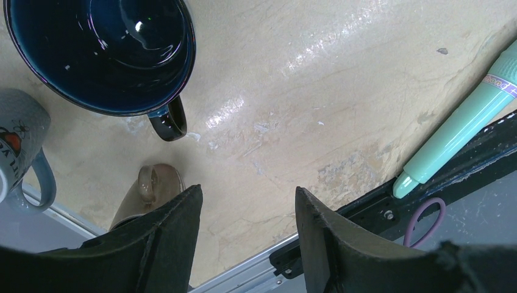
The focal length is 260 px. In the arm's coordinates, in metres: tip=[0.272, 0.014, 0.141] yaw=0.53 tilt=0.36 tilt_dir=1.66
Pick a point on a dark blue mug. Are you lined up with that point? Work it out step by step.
Dark blue mug: at (104, 49)
Going straight down, the gripper lands at: (232, 107)
Offset right in the image ≈ -0.100 m
Offset up in the image ≈ 0.060 m
Image right, in the arm's axes = (cos(yaw), sin(yaw)) = (cos(0.53), sin(0.53)) = (0.863, 0.506)
Image up, in the arm's axes = (-sin(yaw), cos(yaw)) = (-0.506, 0.863)
Move = offset right × image right + offset up × image up = -0.100 × (0.863, 0.506) + 0.060 × (-0.506, 0.863) = (-0.117, 0.001) m
New position = tip + move = (0.272, 0.014) + (-0.117, 0.001) = (0.155, 0.015) m
Length of the move = √((-0.117)² + 0.001²) = 0.117 m
Lined up (within 0.02 m)? 0.117 ≥ 0.02, so no
